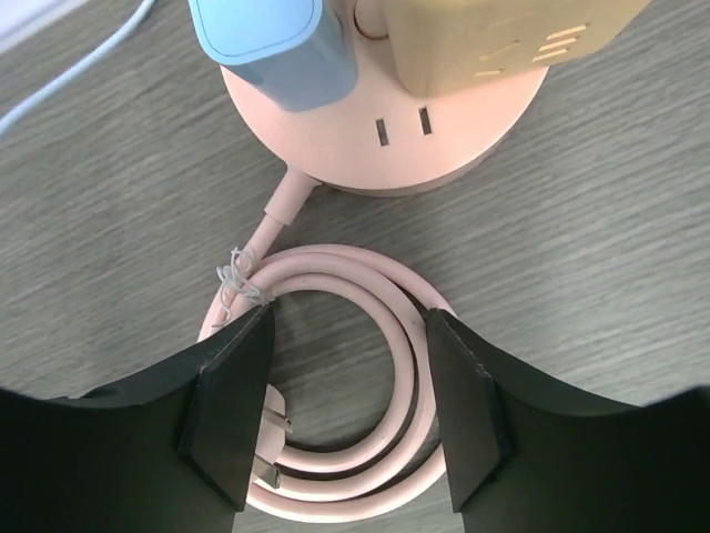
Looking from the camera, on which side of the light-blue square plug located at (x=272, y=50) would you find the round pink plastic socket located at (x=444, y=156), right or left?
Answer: right
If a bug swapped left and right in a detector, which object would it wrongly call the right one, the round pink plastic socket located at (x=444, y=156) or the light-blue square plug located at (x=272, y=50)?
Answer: the light-blue square plug
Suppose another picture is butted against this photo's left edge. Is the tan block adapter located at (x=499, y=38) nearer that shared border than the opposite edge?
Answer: no
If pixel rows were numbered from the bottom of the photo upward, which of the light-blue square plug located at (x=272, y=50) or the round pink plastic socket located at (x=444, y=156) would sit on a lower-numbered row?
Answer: the round pink plastic socket
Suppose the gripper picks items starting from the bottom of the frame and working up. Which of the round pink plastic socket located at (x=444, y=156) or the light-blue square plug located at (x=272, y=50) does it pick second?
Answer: the light-blue square plug
